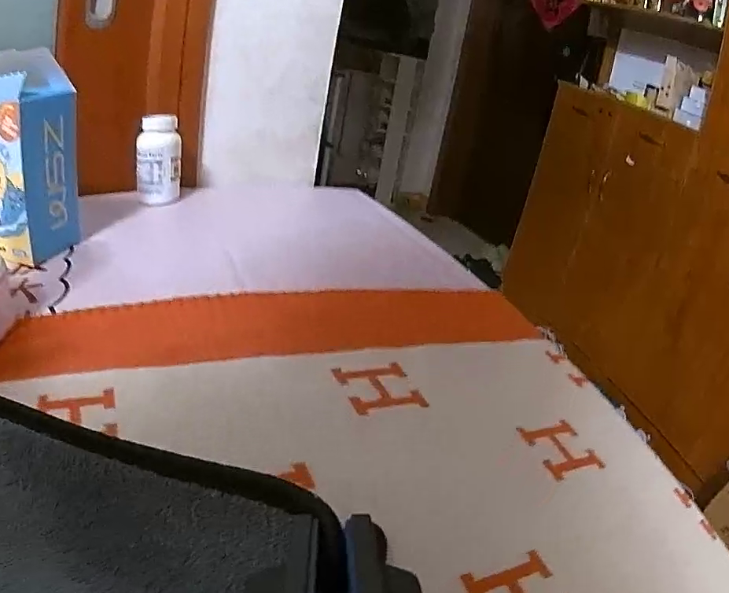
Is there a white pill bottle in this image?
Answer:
yes
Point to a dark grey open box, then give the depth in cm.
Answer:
not in frame
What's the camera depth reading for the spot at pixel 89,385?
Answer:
~23.7 cm
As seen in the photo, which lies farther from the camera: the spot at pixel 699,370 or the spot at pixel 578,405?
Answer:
the spot at pixel 699,370
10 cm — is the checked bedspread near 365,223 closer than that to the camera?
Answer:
not visible
